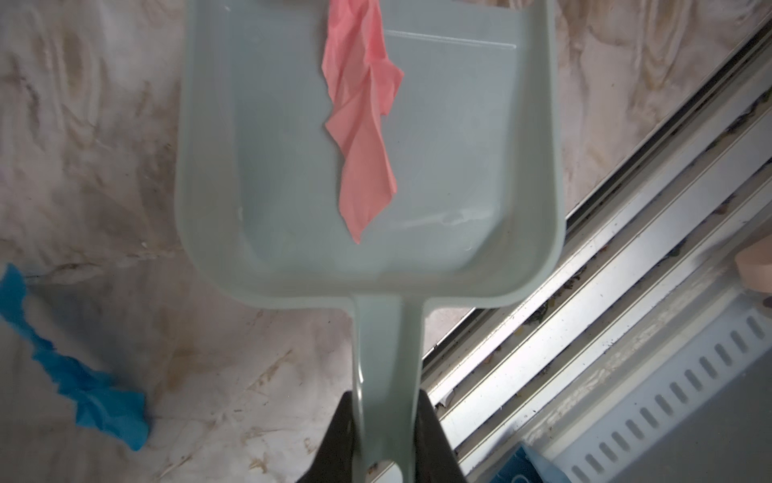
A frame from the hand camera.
Q1. What's the straight-line gap from fingertip to the pale green dustpan, in centimeters? Reply in plain English.
A1. Roughly 6.5 cm.

